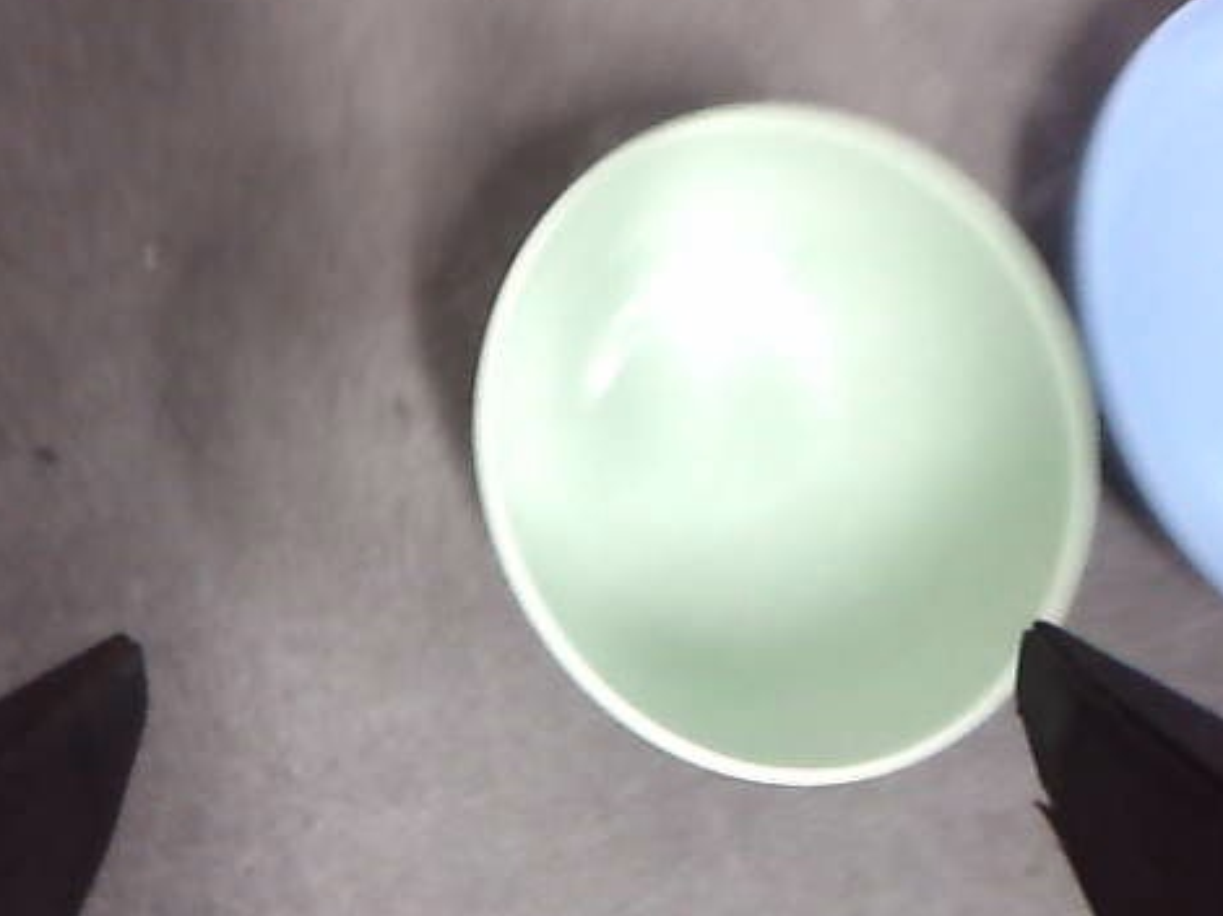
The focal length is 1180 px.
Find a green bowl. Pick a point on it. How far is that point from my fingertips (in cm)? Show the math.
Where the fingertips would meet: at (596, 662), depth: about 12.3 cm
Green bowl: at (781, 435), depth: about 28.9 cm
Forward = object depth - fingertip depth = 28.9 - 12.3 = 16.6 cm
Right of the fingertips: about 4.7 cm
Down from the fingertips: about -1.6 cm
Distance = sqrt(forward^2 + right^2 + down^2) = sqrt(16.6^2 + 4.7^2 + (-1.6)^2) = 17.3 cm
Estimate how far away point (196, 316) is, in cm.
25.7
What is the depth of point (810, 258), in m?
0.286
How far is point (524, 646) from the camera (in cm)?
26.9
